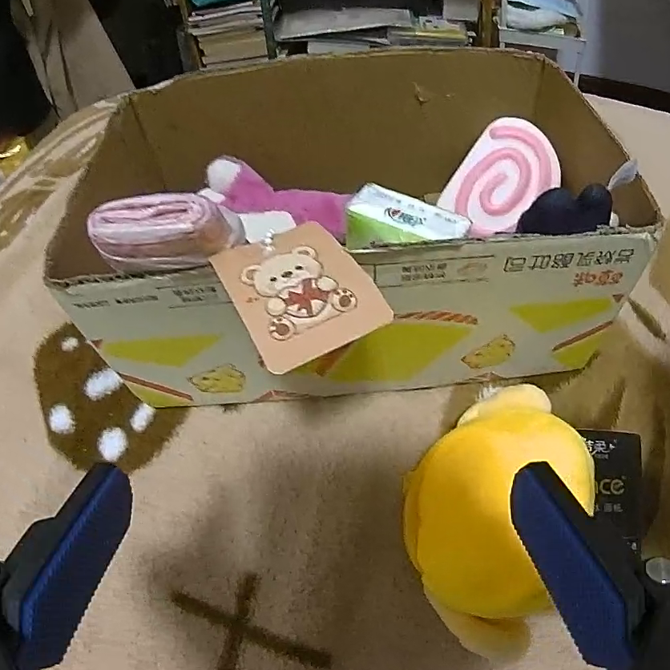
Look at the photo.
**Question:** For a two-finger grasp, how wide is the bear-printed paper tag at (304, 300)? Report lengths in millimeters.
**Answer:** 39 mm

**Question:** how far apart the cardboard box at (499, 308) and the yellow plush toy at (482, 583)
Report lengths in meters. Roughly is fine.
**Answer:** 0.11 m

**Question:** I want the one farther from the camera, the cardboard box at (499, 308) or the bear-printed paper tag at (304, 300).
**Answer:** the cardboard box

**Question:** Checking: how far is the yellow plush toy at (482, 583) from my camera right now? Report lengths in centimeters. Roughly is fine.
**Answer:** 15 cm

